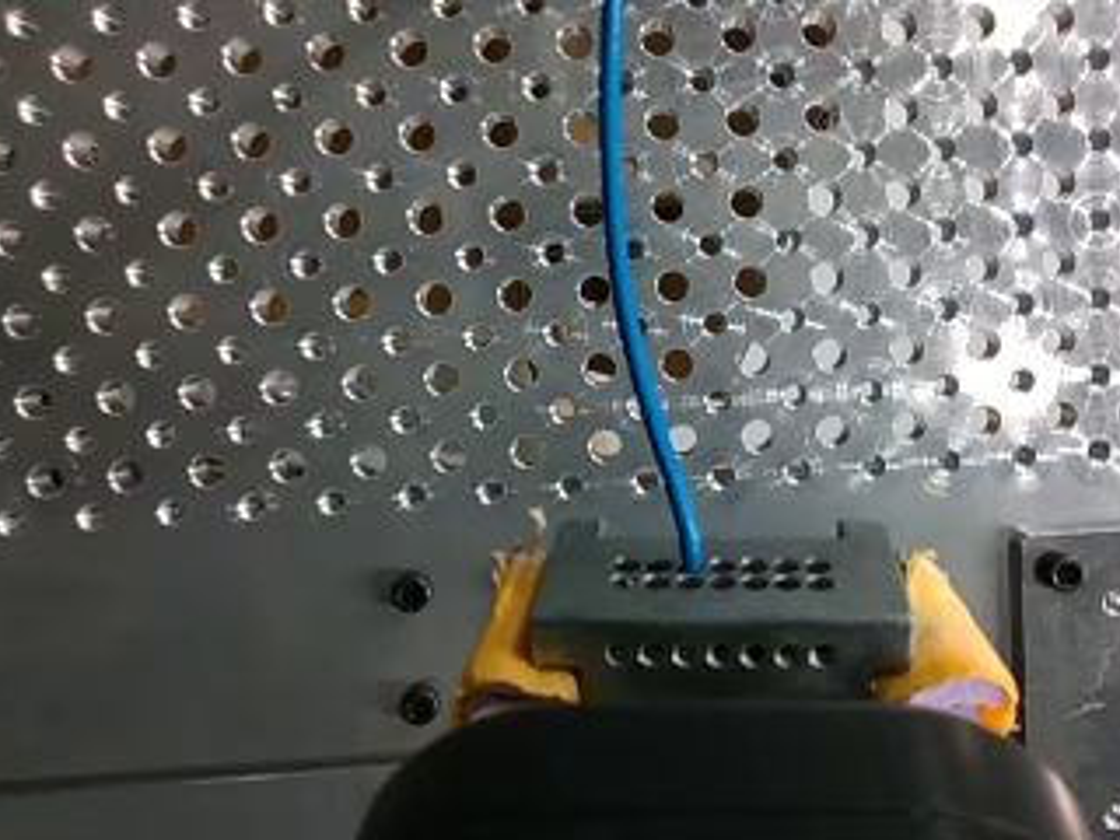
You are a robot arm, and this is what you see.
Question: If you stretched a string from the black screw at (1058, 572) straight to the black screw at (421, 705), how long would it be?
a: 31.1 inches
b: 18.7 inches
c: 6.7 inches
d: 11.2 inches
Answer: c: 6.7 inches

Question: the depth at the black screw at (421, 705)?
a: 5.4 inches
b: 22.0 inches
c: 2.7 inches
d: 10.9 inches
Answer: d: 10.9 inches

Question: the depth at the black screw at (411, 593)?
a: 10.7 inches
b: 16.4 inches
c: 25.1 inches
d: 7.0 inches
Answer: a: 10.7 inches

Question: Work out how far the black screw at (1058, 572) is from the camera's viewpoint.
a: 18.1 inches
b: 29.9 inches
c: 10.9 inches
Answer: c: 10.9 inches

